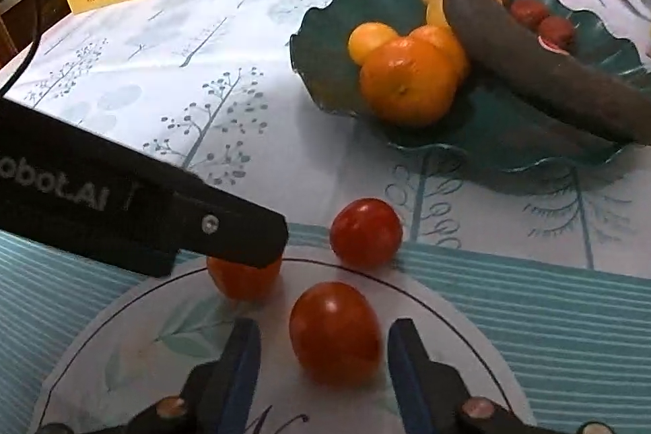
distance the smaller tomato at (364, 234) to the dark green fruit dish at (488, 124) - 107 millimeters
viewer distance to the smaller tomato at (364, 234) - 150 millimeters
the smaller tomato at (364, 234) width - 27 millimeters
